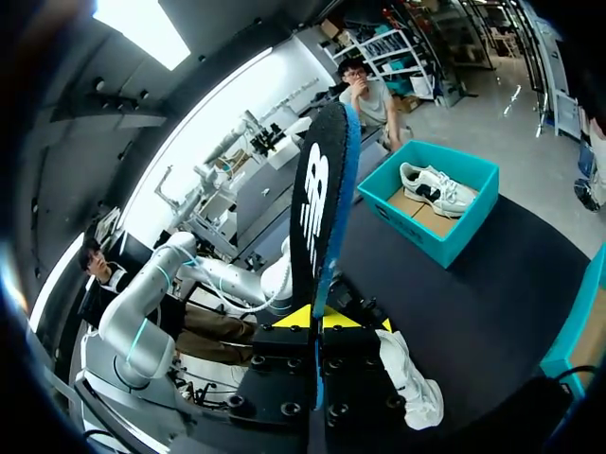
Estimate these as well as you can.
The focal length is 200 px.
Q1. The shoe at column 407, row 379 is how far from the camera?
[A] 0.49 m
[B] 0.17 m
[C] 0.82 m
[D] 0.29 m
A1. D

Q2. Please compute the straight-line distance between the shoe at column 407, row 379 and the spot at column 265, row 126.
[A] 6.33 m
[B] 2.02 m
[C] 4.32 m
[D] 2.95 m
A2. C

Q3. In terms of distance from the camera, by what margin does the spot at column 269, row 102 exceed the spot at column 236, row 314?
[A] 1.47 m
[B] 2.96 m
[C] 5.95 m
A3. A

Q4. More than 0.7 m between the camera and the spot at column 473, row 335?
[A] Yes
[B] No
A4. B

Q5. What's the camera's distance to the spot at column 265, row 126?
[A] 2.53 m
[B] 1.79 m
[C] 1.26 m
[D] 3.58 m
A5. D

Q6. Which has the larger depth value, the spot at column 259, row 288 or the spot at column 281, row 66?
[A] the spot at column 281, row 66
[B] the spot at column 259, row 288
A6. A

